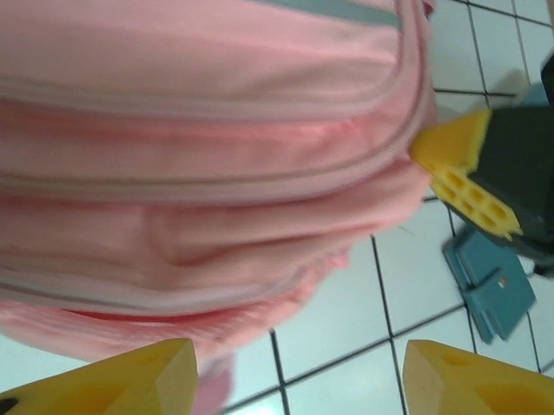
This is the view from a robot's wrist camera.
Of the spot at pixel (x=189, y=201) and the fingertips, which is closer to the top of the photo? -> The spot at pixel (x=189, y=201)
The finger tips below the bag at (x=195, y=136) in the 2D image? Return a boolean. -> True
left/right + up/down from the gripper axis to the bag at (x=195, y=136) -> Left: 4.2 centimeters / up: 3.0 centimeters
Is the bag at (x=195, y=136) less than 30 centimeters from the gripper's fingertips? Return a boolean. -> True
